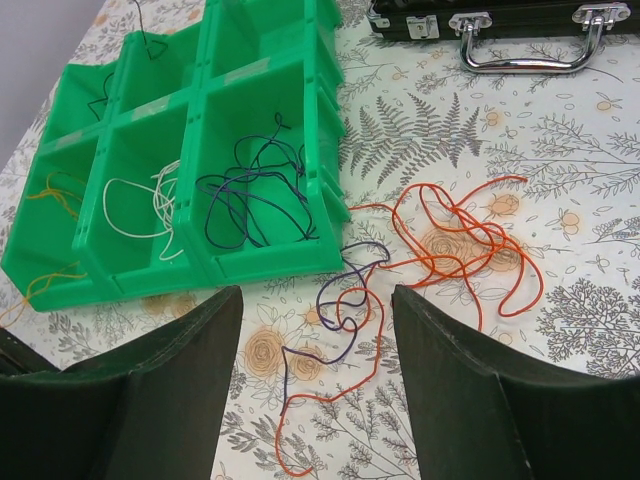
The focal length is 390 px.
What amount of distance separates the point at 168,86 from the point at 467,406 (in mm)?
534

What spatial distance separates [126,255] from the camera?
1.299 ft

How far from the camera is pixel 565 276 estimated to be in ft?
0.87

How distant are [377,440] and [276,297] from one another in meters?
0.14

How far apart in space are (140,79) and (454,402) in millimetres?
500

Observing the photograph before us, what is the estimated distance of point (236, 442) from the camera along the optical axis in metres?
0.32

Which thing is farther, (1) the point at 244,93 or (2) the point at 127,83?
(2) the point at 127,83

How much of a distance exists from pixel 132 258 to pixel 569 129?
41.1 centimetres

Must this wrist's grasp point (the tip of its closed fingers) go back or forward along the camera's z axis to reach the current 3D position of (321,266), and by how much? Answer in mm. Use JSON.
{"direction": "forward", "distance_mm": 157}

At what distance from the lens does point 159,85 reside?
0.48m

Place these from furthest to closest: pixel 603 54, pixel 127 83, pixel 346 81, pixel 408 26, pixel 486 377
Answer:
pixel 127 83, pixel 346 81, pixel 408 26, pixel 603 54, pixel 486 377

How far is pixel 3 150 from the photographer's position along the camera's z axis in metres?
0.69

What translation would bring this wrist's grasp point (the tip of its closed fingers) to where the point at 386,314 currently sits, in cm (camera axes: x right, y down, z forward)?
(5.3, 3.5, 15.6)

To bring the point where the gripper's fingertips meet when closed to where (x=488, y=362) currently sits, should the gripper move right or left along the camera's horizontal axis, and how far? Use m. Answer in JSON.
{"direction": "right", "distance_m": 0.035}

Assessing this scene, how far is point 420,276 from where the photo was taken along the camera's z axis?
1.003 feet

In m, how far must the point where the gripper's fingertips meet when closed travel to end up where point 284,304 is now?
0.20

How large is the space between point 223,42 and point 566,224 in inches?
14.30

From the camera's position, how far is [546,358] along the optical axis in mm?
253

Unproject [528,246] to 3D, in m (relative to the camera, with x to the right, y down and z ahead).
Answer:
(0.150, 0.001, 0.282)

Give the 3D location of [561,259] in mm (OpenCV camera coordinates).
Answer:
(167, 10, 270)

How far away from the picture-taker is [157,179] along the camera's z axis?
44.9 cm

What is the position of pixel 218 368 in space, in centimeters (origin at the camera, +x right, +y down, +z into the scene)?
(-3.0, 3.6, 11.5)

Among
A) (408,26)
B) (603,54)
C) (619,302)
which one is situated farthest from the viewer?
(408,26)

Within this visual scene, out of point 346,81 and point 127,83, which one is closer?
point 346,81

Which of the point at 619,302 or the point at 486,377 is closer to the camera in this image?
the point at 486,377

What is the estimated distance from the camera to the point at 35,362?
0.45 m

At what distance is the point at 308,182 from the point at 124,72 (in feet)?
1.02
